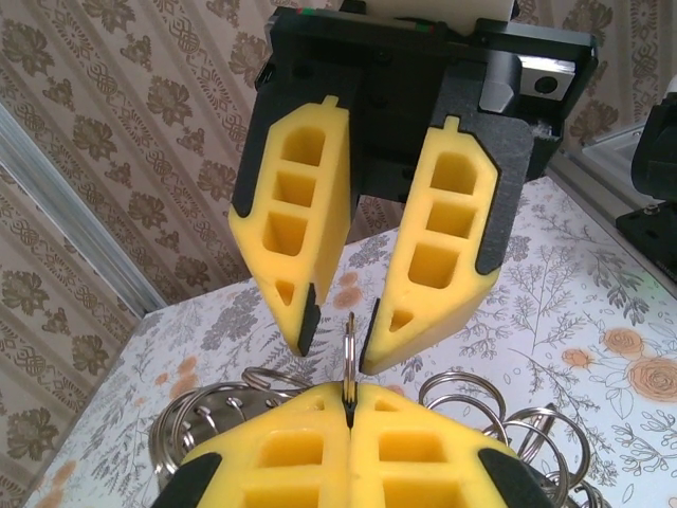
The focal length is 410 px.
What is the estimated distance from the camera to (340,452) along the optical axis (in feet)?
0.21

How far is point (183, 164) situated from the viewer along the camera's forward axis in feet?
2.14

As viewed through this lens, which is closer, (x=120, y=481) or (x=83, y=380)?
(x=120, y=481)

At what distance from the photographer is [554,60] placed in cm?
11.8

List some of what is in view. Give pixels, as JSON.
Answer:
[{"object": "keyring", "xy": [349, 344]}]

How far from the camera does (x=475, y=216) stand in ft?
0.33

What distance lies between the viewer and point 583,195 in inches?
20.24

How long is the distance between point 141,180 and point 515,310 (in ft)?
1.94

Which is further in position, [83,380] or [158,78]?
[83,380]

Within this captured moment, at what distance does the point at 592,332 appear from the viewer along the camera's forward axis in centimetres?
35.5

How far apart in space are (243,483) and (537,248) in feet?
1.57

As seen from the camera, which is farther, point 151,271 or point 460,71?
point 151,271

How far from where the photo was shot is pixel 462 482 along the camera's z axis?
5.7cm

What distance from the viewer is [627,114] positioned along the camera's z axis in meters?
0.59

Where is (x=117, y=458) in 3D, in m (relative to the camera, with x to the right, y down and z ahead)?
(-0.256, 0.233, 0.466)

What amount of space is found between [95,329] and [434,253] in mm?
739

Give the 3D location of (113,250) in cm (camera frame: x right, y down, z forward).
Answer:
(-40.8, -0.8, 73.2)

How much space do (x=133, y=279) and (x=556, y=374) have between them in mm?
709
